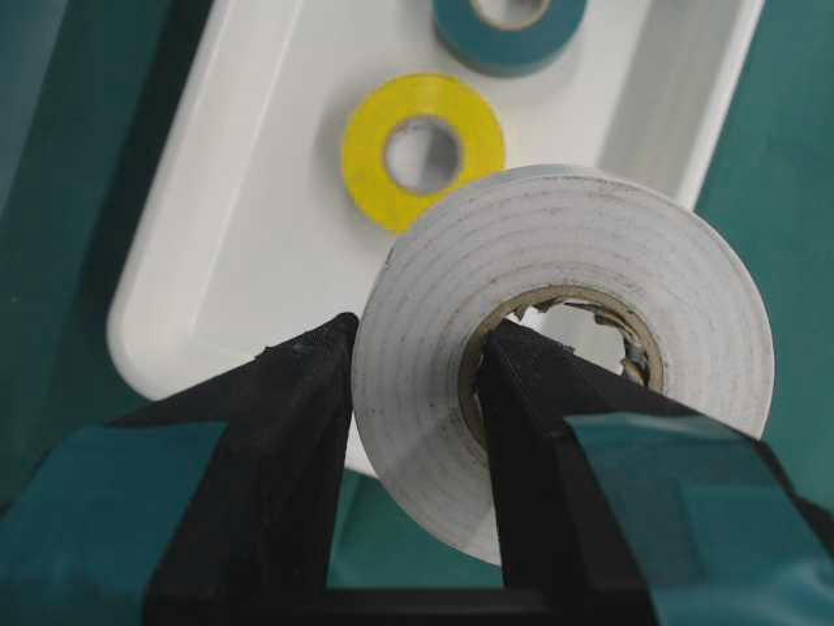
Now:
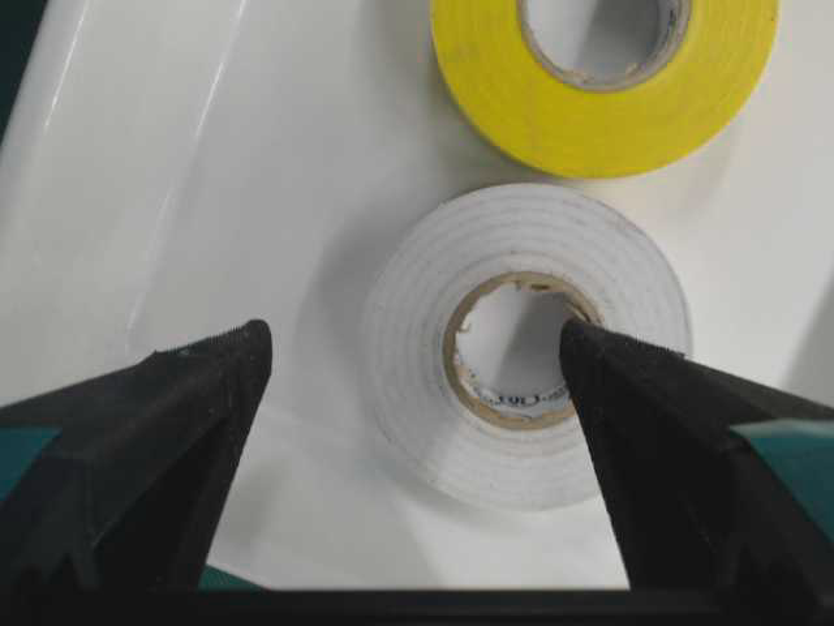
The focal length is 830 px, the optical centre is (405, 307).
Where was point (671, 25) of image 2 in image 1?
[457, 162]
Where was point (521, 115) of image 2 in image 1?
[386, 209]
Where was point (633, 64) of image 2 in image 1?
[442, 181]
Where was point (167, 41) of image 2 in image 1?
[210, 180]
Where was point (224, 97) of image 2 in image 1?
[238, 206]
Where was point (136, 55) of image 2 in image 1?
[196, 188]
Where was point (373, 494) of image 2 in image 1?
hidden
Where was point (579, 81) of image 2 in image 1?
[412, 191]
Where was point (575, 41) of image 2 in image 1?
[412, 172]
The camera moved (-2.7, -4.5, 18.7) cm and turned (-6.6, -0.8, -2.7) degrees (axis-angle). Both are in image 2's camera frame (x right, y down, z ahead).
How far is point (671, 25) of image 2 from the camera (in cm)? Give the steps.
Same point in image 1: (457, 162)
Lens distortion: small
With the camera's turn undone = (457, 162) rotated by (6.6, 0.8, 2.7) degrees = (479, 64)
Shift in x = 479 − 671 = -192 px
Pixels from centre = 479 − 405 = 74 px
Depth = (focal length × move right − pixels from centre × move ahead) ÷ shift = (830 × (-2.7) − 74 × 18.7) ÷ (-192) = (-2241 − 1383.8) ÷ (-192) = -3624.8 ÷ (-192) = 18.9 cm
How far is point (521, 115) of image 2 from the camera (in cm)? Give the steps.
Same point in image 1: (386, 209)
Lens distortion: small
With the camera's turn undone = (386, 209) rotated by (6.6, 0.8, 2.7) degrees = (404, 110)
Shift in x = 404 − 521 = -117 px
Pixels from centre = 404 − 405 = -1 px
Depth = (focal length × move right − pixels from centre × move ahead) ÷ shift = (830 × (-2.7) − (-1) × 18.7) ÷ (-117) = (-2241 − (-18.7)) ÷ (-117) = -2222.3 ÷ (-117) = 19.0 cm
